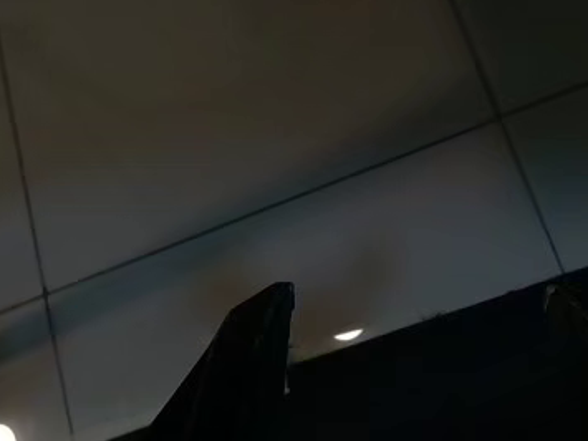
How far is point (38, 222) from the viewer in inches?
31.96

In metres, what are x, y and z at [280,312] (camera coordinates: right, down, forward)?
(-0.002, 0.014, 0.106)

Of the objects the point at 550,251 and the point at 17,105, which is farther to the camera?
the point at 17,105

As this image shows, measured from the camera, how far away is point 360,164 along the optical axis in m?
0.696

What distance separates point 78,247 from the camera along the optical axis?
0.790 meters

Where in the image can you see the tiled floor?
[237,103]

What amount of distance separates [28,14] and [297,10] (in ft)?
1.108

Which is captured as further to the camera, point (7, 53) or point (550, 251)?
point (7, 53)

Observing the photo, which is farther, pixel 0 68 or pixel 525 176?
pixel 0 68

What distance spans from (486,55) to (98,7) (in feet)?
1.529

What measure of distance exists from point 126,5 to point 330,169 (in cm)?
33.2

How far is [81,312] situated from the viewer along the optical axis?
76.8cm

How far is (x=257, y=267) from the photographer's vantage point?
70.7 cm

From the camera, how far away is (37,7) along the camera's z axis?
2.817 ft

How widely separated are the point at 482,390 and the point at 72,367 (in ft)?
1.450

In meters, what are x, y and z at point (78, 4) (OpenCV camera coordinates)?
(-0.257, -0.261, 0.843)

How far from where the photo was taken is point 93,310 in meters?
0.765

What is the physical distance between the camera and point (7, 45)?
2.830ft
